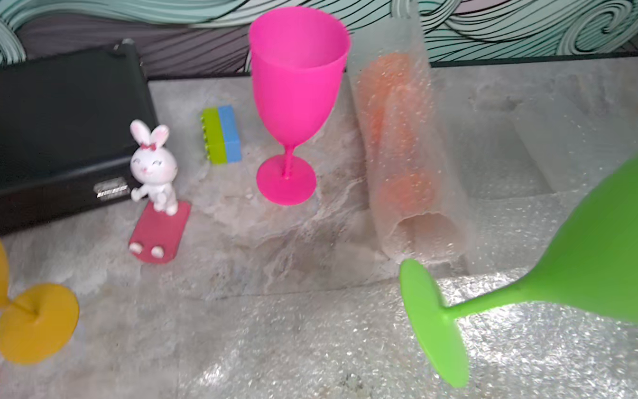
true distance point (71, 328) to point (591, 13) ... 84.2 cm
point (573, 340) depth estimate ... 33.7 cm
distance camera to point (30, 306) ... 26.2 cm
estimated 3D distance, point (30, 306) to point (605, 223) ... 42.2 cm
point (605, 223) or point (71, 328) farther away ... point (71, 328)
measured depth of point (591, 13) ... 61.5 cm
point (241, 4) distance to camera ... 46.3 cm
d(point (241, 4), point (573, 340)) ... 53.8 cm
